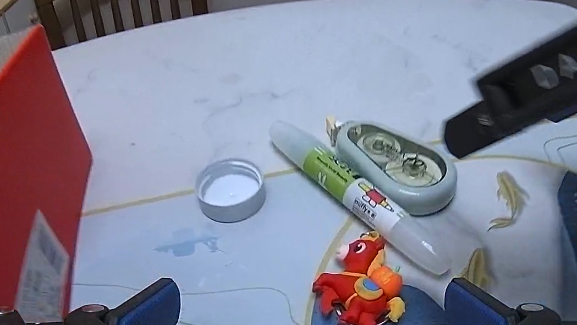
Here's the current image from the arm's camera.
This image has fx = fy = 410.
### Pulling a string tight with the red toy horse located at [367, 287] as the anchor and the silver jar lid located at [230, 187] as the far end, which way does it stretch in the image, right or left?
left

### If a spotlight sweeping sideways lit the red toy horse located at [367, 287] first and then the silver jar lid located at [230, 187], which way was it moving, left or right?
left

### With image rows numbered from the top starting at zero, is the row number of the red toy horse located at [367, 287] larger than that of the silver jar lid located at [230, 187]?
yes

